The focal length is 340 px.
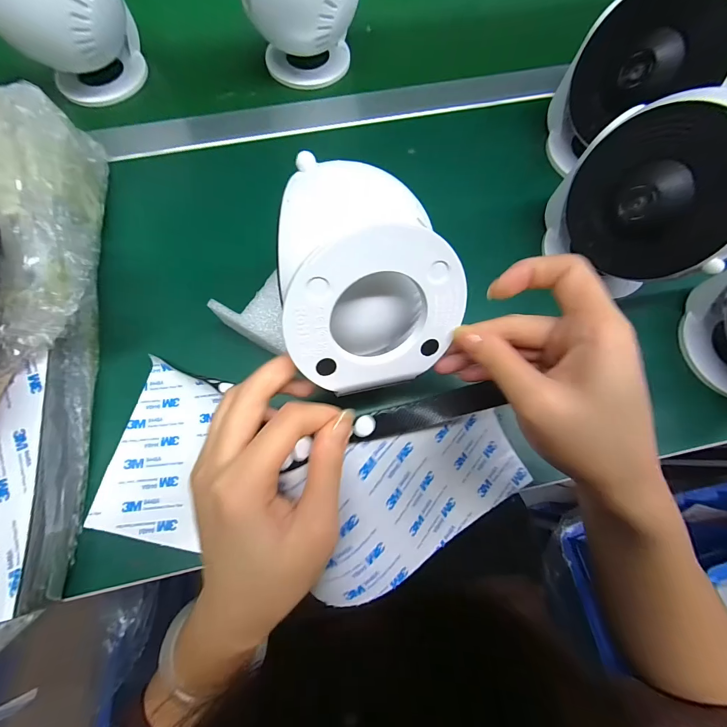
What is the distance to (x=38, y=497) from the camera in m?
0.20

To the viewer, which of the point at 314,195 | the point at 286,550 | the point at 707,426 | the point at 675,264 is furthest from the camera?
the point at 707,426

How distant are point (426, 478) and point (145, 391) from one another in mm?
208

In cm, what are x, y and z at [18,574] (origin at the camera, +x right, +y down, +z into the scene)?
(-18.3, 11.2, 18.1)

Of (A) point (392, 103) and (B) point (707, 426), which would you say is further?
(A) point (392, 103)

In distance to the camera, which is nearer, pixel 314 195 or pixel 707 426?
pixel 314 195

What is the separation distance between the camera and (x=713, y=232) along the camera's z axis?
194 millimetres

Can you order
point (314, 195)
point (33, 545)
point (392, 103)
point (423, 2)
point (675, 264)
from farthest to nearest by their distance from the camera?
point (423, 2) → point (392, 103) → point (675, 264) → point (33, 545) → point (314, 195)

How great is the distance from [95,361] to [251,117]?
0.920ft

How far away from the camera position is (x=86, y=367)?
0.787ft

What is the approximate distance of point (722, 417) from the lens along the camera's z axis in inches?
10.83

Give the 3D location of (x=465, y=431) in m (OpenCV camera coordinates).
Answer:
(0.068, 0.045, 0.228)

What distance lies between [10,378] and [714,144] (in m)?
0.42

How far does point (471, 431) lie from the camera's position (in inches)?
9.10

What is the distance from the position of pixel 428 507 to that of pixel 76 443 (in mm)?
234

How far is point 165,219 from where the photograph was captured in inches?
13.33

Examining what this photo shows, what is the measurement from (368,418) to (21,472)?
205mm

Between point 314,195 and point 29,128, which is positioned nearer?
point 314,195

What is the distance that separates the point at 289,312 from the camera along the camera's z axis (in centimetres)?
14.1

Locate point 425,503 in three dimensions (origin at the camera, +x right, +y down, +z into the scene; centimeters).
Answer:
(3.8, 8.5, 20.8)

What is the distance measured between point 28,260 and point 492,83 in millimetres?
427

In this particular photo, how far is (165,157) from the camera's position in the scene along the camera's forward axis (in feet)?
1.08

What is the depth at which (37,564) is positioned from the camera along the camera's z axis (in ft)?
0.62
